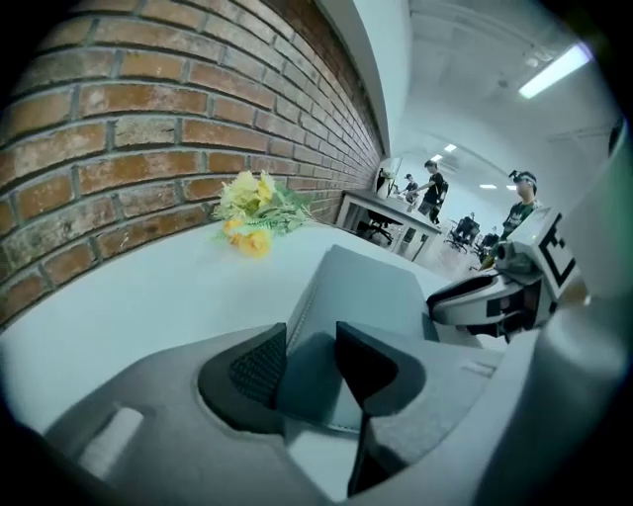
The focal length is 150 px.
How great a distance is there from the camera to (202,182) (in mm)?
263

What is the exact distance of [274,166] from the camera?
429 mm

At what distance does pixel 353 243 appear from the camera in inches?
11.35

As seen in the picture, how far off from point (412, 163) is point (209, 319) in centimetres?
452.8

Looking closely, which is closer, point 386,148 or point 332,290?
point 332,290

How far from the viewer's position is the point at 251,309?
123 millimetres

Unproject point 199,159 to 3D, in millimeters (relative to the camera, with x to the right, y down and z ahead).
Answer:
(-230, -186, 233)

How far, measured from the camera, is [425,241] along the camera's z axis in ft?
3.207

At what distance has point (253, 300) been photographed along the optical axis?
0.131 m

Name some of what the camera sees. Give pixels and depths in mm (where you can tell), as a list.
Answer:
- desk [148,295]
- notebook [368,286]: 155 mm

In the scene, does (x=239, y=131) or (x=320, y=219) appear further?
(x=320, y=219)

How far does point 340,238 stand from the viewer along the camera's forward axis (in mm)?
293

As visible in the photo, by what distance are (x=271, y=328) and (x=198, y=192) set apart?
1.101ft

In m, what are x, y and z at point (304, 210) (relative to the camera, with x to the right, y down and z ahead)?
(-0.017, -0.080, 0.288)

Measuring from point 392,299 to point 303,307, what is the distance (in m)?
0.096

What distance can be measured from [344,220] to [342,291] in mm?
1200

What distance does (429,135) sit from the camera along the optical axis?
1830 mm

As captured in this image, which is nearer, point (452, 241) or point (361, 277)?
point (361, 277)
